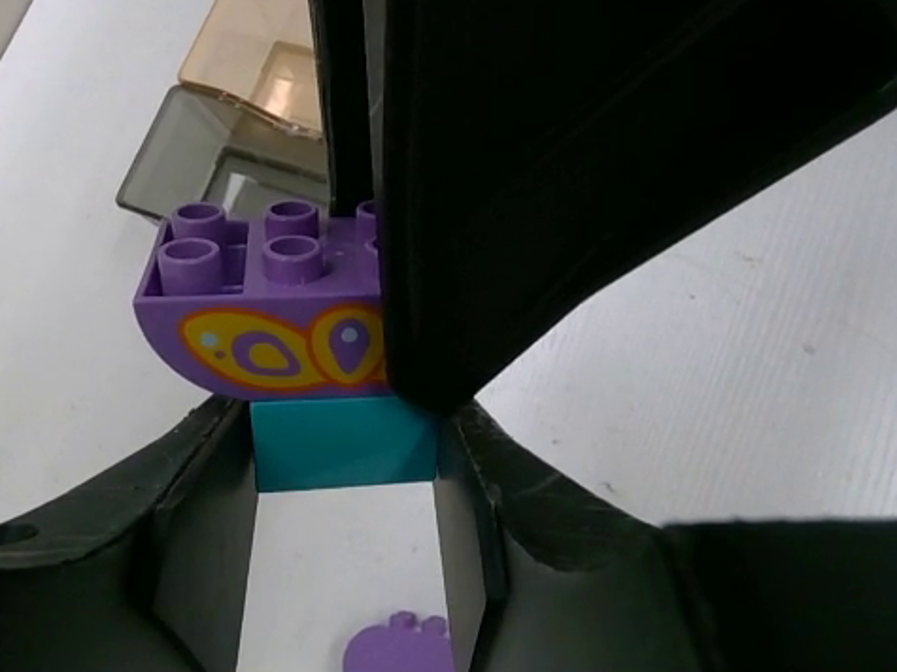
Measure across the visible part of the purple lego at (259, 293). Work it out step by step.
True size: about 3.1 cm
Edge pixels: (258, 220), (262, 399)
Size in pixels = sqrt((262 - 258)^2 + (399 - 220)^2) = 179 px
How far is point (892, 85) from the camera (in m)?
0.080
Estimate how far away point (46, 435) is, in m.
0.460
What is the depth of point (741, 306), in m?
0.376
